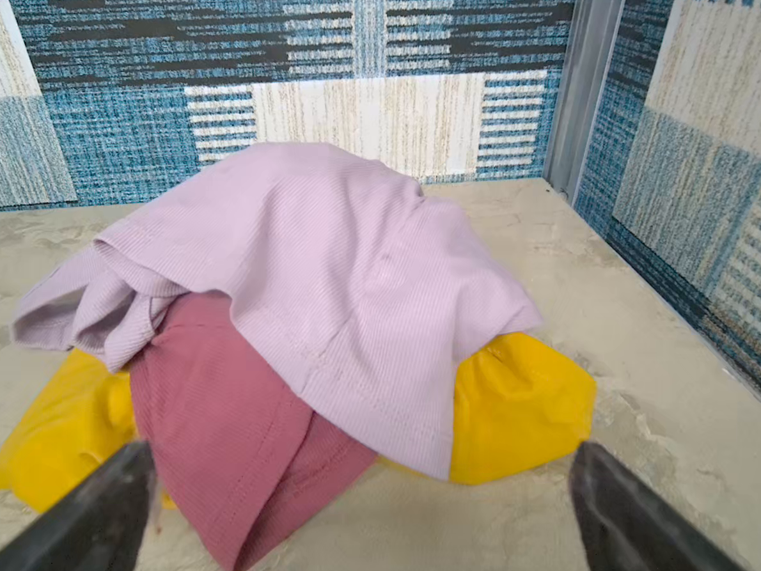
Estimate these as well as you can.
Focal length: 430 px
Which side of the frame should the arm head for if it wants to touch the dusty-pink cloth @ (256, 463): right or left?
left
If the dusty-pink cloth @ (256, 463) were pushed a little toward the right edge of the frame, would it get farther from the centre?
no
